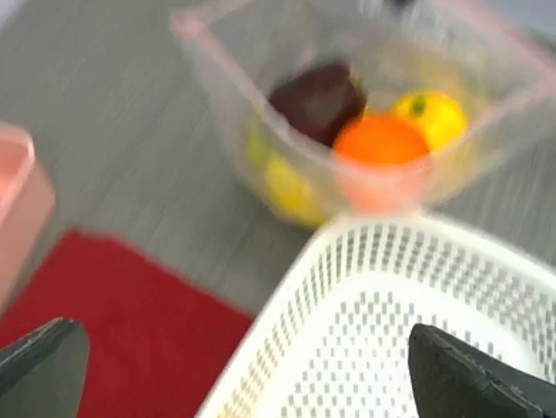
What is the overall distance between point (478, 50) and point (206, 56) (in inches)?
5.75

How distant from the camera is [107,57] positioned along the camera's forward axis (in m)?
0.67

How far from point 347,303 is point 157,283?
170 millimetres

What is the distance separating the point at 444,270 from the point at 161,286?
0.796ft

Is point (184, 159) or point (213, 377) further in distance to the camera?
point (184, 159)

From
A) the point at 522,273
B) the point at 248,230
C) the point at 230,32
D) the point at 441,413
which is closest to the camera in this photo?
the point at 441,413

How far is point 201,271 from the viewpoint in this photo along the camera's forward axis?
52.8 centimetres

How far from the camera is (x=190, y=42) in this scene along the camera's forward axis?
0.996 ft

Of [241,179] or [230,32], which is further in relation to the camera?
[241,179]

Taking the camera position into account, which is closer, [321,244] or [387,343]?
[321,244]

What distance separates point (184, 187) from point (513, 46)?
1.178ft

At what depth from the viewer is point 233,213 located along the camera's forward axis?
0.56 metres

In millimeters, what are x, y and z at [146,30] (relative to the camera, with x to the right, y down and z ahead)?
(-160, -213, 690)

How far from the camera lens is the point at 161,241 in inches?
21.46

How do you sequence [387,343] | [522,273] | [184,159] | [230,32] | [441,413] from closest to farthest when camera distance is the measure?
[441,413]
[230,32]
[522,273]
[387,343]
[184,159]

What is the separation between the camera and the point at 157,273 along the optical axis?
497 mm

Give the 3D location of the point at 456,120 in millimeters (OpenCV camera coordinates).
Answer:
(141, -69, 456)

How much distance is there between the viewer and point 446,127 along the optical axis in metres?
0.46

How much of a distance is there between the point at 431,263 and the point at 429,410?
0.35m

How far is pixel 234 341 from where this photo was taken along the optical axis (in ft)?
1.52

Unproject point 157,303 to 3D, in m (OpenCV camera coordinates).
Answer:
(-0.105, 0.082, 0.480)

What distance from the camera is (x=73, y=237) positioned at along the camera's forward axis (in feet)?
1.73

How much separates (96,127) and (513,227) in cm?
44.5
